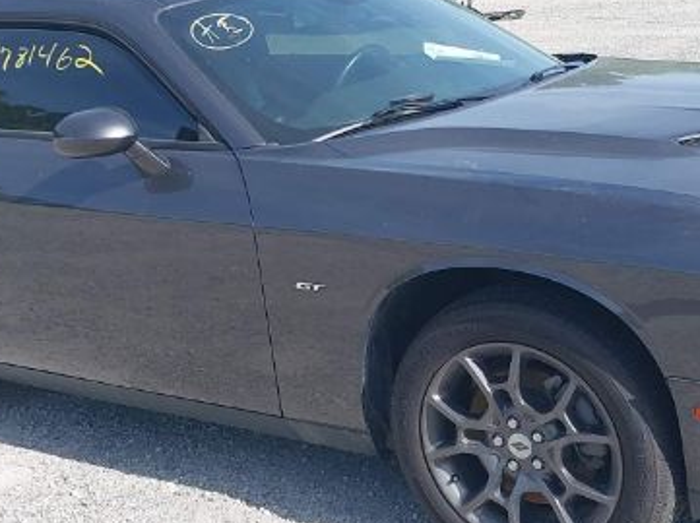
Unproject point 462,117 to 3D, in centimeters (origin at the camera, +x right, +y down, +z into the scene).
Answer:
(34, -43, 408)

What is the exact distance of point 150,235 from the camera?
412cm

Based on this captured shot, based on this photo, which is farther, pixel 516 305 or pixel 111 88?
pixel 111 88

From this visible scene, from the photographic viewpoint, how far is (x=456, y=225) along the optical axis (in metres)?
3.52

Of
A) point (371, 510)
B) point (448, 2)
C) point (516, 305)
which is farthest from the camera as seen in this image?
point (448, 2)

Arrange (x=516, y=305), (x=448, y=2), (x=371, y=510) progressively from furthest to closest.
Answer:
(x=448, y=2) > (x=371, y=510) > (x=516, y=305)

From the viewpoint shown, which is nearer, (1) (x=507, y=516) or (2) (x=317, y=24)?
(1) (x=507, y=516)

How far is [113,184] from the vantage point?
13.8ft

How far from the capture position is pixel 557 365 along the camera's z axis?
342cm

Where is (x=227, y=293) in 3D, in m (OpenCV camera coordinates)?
(-0.36, 0.09, 4.00)

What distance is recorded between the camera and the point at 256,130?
159 inches

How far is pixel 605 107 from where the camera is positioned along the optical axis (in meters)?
4.08

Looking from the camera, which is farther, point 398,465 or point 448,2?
point 448,2

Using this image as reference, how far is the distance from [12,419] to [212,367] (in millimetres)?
1463

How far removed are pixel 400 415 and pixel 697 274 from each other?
0.98 meters

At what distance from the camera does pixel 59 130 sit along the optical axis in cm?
399

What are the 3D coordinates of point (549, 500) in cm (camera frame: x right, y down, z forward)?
(52, 63, 354)

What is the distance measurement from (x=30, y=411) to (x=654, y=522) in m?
2.79

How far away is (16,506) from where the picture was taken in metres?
4.47

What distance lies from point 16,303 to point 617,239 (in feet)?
7.23

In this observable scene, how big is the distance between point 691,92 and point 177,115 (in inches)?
63.3

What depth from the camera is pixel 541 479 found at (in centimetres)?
355

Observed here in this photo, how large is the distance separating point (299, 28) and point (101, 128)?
0.87m
